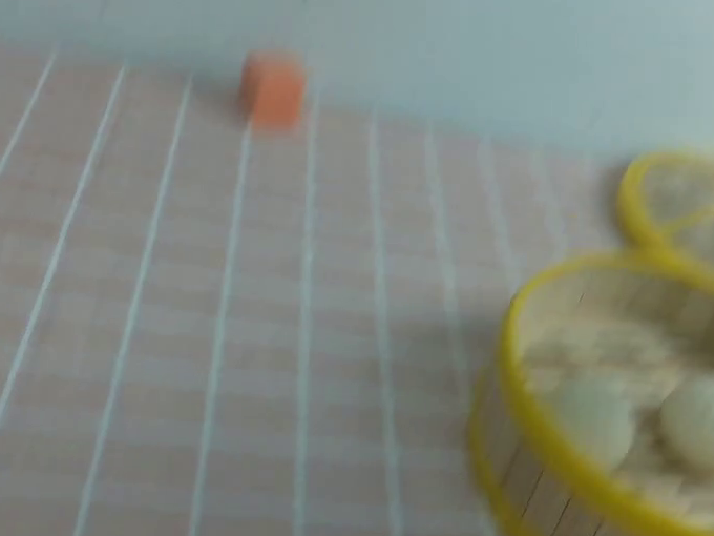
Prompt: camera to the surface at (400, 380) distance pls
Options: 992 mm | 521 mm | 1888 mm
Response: 521 mm

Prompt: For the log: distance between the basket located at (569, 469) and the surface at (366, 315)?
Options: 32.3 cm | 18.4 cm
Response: 18.4 cm

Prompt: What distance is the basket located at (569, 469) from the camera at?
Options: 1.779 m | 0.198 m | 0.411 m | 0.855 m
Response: 0.411 m

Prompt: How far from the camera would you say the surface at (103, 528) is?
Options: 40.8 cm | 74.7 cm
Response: 40.8 cm

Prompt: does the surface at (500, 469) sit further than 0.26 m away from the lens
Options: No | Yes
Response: Yes

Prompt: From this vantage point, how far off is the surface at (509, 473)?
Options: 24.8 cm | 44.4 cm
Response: 44.4 cm

